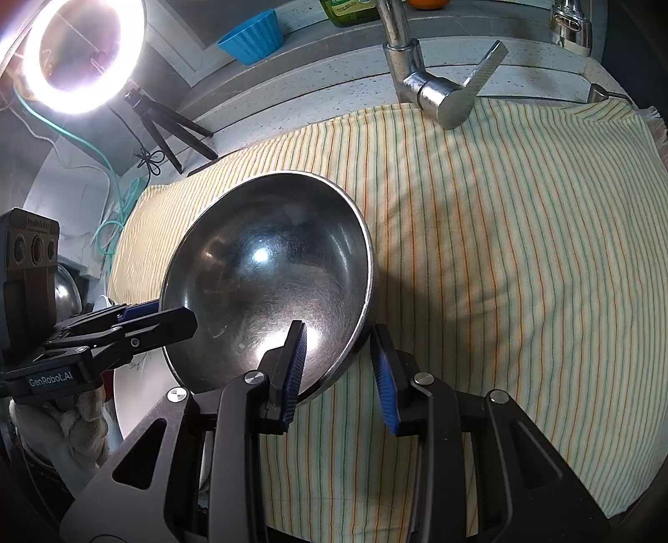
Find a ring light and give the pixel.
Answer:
(79, 55)

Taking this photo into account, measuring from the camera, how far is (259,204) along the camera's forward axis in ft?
0.566

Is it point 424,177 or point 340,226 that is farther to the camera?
point 424,177

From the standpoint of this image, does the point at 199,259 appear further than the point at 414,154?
No

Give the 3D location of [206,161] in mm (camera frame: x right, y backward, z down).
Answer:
(-234, -400, -190)

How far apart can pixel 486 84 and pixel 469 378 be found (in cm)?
35.5

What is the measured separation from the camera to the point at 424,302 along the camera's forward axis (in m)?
0.164

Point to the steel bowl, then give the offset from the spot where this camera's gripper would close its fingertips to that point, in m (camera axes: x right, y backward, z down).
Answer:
(266, 283), offset (-0.049, -0.047, -0.024)

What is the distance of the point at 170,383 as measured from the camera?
216 mm

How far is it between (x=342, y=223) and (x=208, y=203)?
22.7 cm

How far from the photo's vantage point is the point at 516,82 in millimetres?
223

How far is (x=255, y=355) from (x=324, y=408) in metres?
0.063

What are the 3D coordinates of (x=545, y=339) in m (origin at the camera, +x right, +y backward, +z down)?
(0.140, -0.124, 0.049)

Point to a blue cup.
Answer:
[253,35]

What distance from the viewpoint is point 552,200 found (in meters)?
0.145

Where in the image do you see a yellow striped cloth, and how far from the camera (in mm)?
[501, 259], 152 mm

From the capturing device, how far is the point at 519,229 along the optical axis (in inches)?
5.97

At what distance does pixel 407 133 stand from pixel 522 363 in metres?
0.213

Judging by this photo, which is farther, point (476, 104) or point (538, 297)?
point (476, 104)

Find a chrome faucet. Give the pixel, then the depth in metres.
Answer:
[422,83], 0.181 metres

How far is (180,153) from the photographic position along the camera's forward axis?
18.67 inches

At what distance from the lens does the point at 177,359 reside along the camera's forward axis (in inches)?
5.09
